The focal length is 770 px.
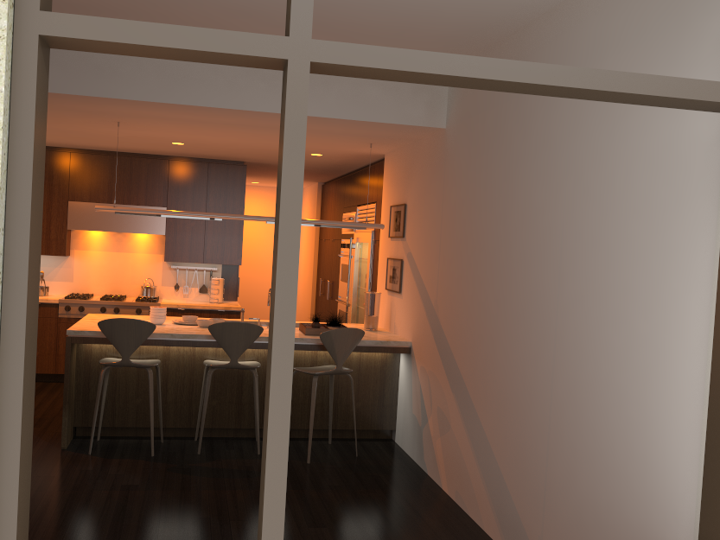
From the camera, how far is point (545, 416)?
394 cm

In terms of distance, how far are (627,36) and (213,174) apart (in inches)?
243

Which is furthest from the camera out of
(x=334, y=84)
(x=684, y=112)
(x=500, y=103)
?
(x=334, y=84)

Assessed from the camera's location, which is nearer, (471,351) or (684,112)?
(684,112)

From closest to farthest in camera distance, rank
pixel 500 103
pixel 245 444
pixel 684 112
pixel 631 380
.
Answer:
pixel 684 112
pixel 631 380
pixel 500 103
pixel 245 444

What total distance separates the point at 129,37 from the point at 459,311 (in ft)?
11.7

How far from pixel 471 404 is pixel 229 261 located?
15.3 feet

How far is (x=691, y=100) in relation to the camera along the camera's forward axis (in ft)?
8.00

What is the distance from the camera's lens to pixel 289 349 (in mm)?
2206

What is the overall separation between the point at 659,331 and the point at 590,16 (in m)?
1.60

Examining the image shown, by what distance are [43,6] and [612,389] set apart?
8.68ft

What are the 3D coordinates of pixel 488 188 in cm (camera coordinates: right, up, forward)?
(81, 51, 486)

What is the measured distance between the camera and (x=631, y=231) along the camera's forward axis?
327 cm

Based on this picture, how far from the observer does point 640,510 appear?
310 cm

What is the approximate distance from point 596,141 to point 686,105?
1.07 metres

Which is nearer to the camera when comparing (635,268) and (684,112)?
(684,112)

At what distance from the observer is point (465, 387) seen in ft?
16.7

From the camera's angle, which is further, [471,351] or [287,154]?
[471,351]

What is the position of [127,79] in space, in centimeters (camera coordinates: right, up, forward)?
(-160, 132, 525)

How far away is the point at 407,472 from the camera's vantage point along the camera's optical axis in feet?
18.9

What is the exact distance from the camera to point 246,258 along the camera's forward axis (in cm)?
1277

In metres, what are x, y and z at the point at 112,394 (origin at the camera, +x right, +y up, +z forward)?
(-1.99, -1.00, 6.12)

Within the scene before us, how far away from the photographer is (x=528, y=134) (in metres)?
4.32
